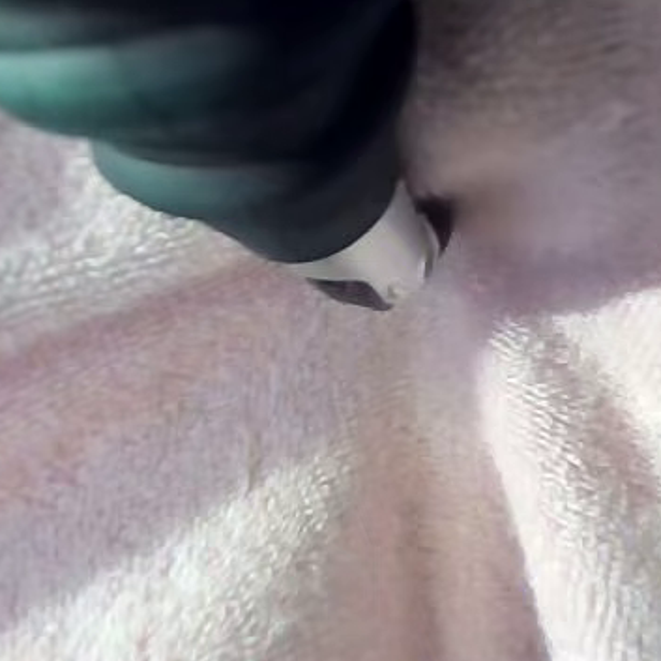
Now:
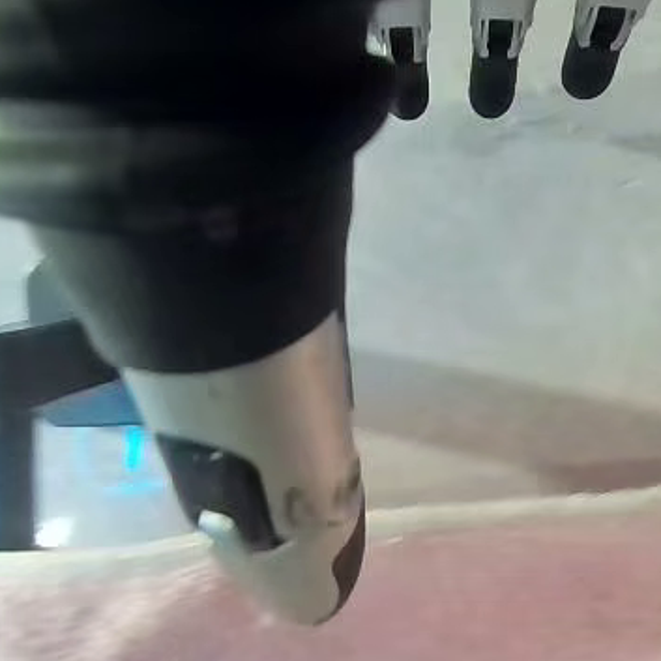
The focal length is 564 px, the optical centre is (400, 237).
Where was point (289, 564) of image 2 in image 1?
moved
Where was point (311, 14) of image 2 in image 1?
on the gripper
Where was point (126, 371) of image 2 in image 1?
on the gripper
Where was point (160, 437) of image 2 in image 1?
on the gripper
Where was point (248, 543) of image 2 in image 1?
on the gripper
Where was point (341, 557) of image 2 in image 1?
on the gripper
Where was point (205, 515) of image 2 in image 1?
on the gripper
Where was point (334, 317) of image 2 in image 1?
on the gripper
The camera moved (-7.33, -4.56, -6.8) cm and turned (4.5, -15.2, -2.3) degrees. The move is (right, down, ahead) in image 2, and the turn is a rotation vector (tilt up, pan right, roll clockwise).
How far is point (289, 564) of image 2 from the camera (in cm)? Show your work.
In image 1: it moved, so can't triangulate
Estimated depth ≈ 7.4 cm
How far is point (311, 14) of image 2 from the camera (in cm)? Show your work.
In image 1: it moves with the camera, so can't triangulate
Estimated depth ≈ 4.7 cm
